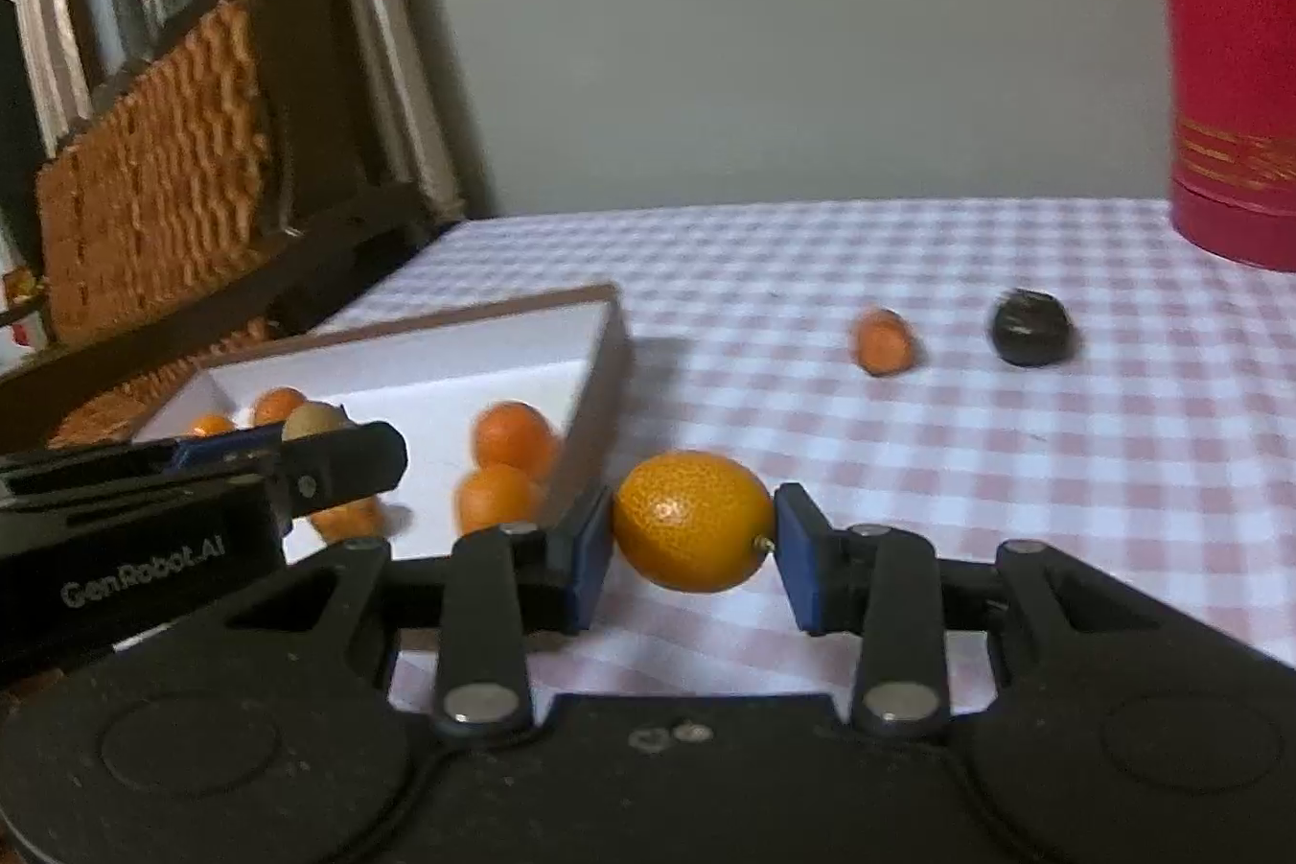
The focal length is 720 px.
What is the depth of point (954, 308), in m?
0.38
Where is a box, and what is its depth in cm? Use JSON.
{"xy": [605, 350], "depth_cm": 34.3}
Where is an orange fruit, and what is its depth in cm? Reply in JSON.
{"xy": [693, 536], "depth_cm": 12.8}
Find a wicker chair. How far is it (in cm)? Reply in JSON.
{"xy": [185, 138], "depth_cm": 71.5}
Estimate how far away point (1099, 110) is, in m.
0.46
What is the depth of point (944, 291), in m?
0.40
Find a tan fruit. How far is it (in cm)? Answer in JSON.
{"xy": [313, 418], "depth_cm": 17.8}
